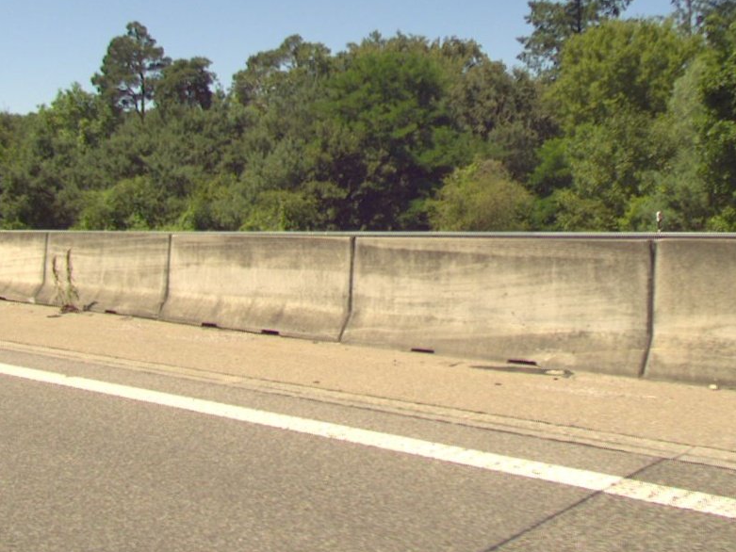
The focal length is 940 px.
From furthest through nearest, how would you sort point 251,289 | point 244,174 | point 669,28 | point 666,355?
1. point 669,28
2. point 244,174
3. point 251,289
4. point 666,355

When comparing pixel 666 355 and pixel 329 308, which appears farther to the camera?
pixel 329 308

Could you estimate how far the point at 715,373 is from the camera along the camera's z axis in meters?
7.65

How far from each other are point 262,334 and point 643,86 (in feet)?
175

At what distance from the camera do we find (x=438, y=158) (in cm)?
4988

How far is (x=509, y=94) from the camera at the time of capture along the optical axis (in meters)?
60.7

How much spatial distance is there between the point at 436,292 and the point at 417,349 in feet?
1.96

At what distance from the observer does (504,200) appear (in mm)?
37532

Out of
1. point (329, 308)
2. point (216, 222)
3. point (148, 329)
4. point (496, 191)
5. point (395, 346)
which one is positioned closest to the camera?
point (395, 346)

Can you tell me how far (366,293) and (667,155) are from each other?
98.9ft

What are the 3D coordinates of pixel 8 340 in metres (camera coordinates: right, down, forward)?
(-4.51, 0.78, 11.70)

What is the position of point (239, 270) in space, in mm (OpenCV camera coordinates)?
(-1622, -72, 11754)

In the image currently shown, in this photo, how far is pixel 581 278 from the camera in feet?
28.1

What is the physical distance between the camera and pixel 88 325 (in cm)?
1288

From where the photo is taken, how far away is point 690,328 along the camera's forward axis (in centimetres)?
788

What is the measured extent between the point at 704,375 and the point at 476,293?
2.35 metres

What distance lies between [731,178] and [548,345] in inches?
927

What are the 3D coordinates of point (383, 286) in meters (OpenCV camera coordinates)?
(0.15, 0.10, 10.12)

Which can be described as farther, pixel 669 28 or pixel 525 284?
pixel 669 28

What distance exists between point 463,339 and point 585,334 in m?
1.29

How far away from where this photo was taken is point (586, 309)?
8522 millimetres

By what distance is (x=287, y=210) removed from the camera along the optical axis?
44768 millimetres
